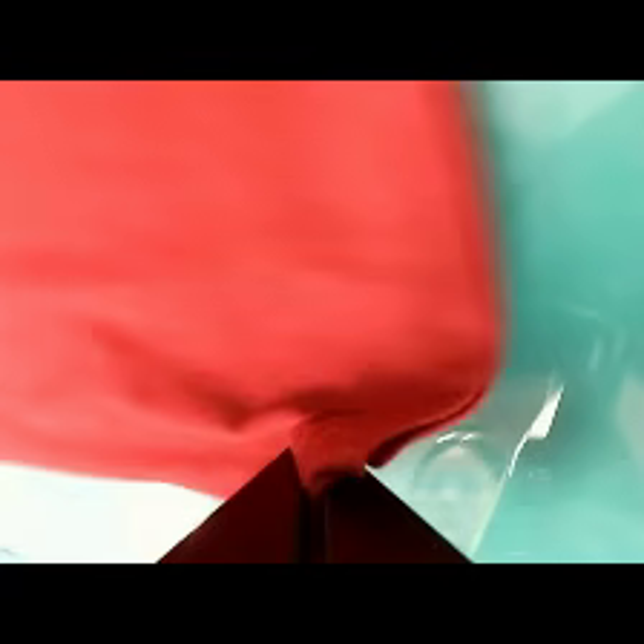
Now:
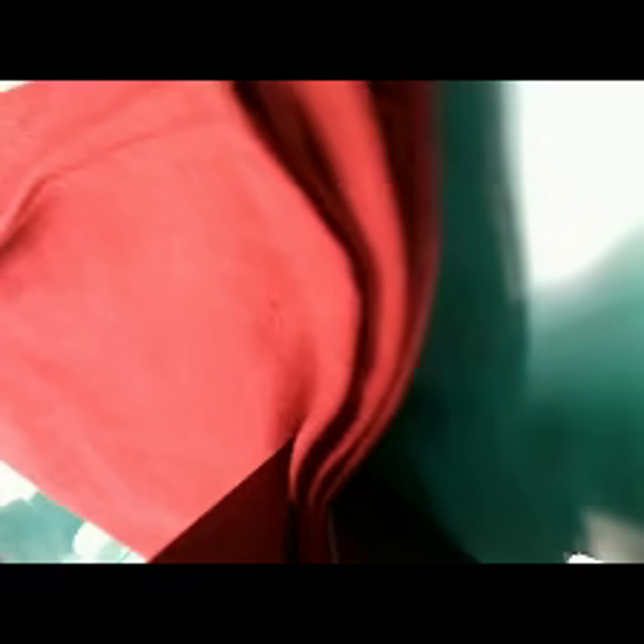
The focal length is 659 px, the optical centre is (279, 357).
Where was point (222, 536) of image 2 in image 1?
on the gripper
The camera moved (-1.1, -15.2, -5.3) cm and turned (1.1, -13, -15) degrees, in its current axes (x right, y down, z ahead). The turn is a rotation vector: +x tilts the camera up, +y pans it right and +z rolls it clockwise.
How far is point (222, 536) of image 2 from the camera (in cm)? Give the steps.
Match in image 1: it moves with the camera, so can't triangulate
Depth ≈ 11.4 cm
